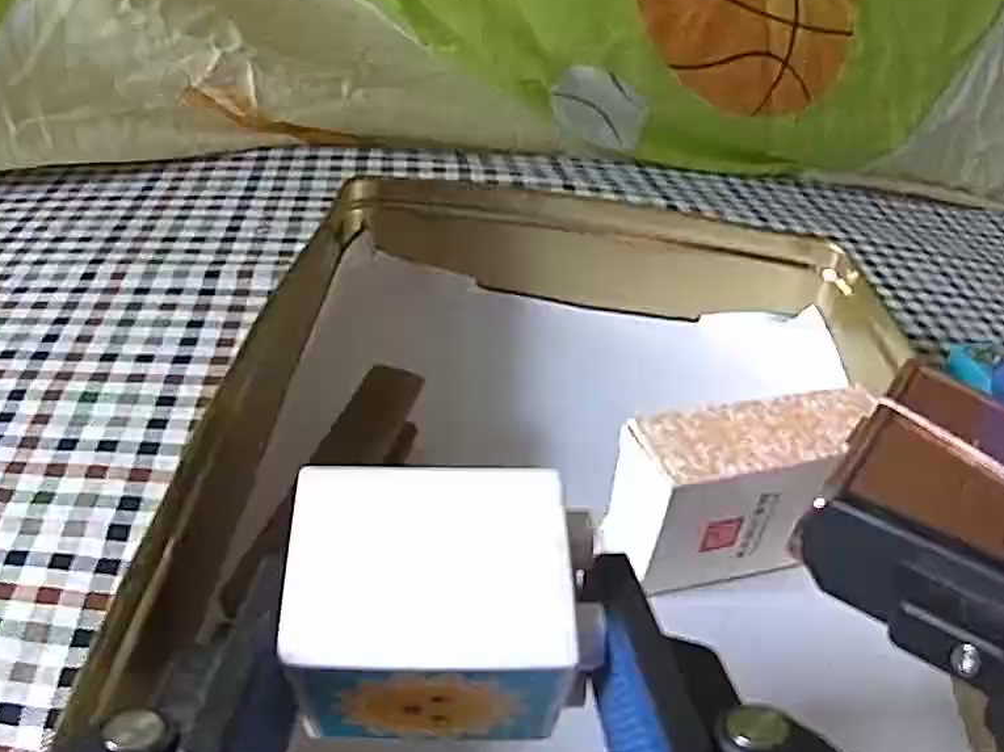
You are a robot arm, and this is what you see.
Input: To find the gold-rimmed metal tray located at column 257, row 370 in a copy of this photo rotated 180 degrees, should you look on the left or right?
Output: Right
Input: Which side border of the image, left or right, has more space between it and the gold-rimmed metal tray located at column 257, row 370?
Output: Right
